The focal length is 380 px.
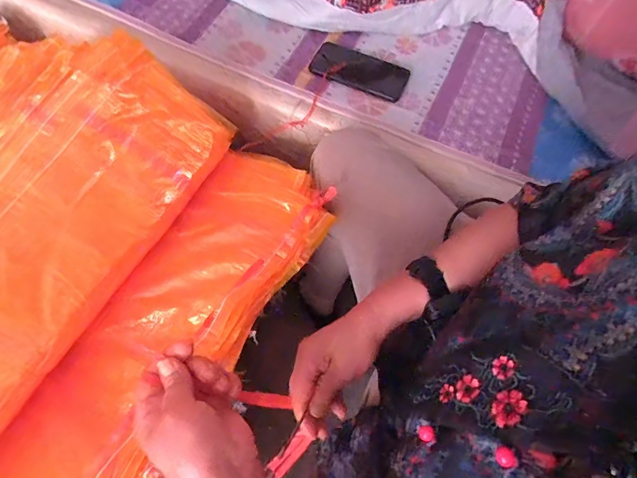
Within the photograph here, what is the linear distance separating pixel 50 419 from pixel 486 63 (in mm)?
786

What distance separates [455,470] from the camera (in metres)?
0.213

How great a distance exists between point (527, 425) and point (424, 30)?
0.670m

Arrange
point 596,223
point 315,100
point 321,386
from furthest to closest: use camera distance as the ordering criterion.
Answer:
point 315,100 → point 321,386 → point 596,223

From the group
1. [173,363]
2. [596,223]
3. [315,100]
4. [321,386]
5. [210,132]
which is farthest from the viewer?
[315,100]

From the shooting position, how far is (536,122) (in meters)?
0.582

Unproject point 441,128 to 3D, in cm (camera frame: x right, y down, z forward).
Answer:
(19.2, -17.2, 59.1)

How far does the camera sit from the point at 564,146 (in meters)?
0.565

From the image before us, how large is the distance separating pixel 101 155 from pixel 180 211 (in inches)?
4.45

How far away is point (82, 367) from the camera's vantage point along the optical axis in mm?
447

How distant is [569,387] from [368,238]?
1.257 ft

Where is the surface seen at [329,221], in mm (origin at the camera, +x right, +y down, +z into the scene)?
(16, -24, 516)

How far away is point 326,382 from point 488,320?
0.173 metres

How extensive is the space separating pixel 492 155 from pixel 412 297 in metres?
0.325

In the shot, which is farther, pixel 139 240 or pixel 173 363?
pixel 139 240

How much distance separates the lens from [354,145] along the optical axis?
557 millimetres

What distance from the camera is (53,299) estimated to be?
42.1 centimetres

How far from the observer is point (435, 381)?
0.846ft

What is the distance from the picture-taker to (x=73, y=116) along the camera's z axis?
0.443 meters

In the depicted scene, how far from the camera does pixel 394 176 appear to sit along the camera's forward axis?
532 mm

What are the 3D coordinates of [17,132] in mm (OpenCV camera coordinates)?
(-336, -119, 424)

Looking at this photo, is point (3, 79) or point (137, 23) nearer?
point (3, 79)
